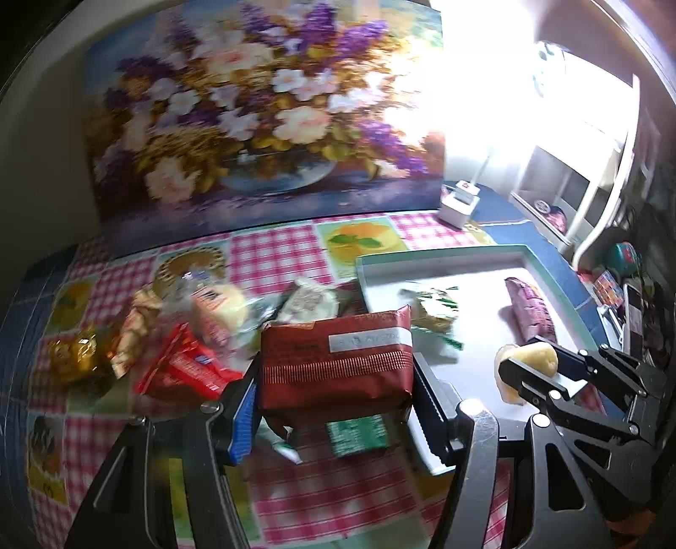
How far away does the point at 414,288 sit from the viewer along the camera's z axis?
0.298m

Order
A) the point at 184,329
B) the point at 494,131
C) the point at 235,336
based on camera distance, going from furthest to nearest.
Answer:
1. the point at 494,131
2. the point at 235,336
3. the point at 184,329

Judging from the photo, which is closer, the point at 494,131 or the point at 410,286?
the point at 410,286

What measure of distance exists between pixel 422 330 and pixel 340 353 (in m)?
0.168

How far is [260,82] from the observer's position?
0.256 meters

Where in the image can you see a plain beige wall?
(47,139)

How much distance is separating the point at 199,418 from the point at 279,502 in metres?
0.148

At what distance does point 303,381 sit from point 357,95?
37.6cm

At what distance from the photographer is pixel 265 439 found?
16.2 centimetres

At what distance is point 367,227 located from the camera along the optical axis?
378 mm

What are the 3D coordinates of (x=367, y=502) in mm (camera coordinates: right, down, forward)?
(24, 167, 153)

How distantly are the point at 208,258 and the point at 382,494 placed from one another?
1.108ft

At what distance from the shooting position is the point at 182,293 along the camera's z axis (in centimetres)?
23.1

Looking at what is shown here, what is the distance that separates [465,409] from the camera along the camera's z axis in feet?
0.239

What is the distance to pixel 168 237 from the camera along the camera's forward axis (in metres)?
0.335

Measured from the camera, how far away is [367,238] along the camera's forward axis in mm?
362

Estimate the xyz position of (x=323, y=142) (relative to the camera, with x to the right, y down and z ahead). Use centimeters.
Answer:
(-2.0, -20.9, 32.7)
